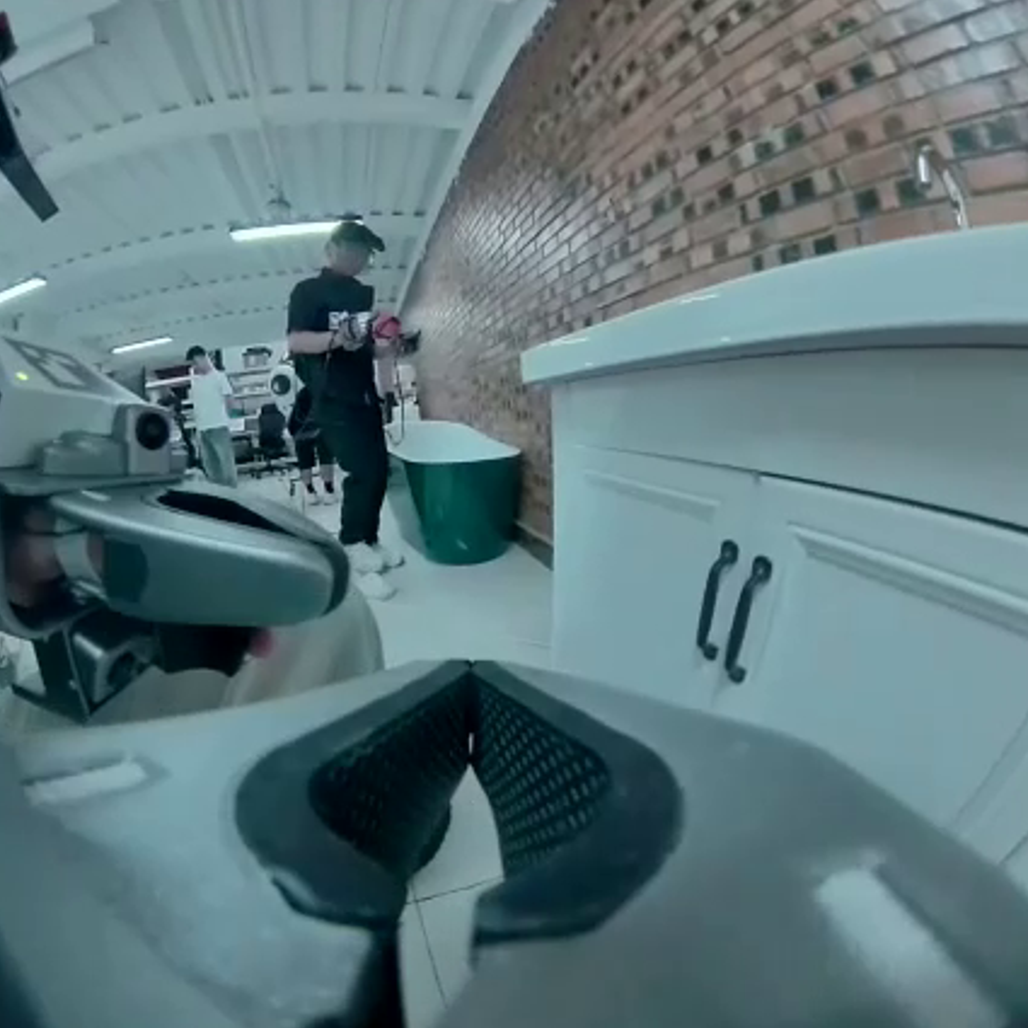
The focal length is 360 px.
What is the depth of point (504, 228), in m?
1.685
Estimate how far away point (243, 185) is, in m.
2.391
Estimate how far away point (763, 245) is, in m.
0.558
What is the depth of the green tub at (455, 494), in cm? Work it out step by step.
Actual size ≈ 53.0 cm
Edge pixels: (409, 493), (518, 493)
Size in the image = 518 - 409 = 109 px
Depth = focal length * actual size / size in the image = 360 * 53.0 / 109 = 175.0 cm
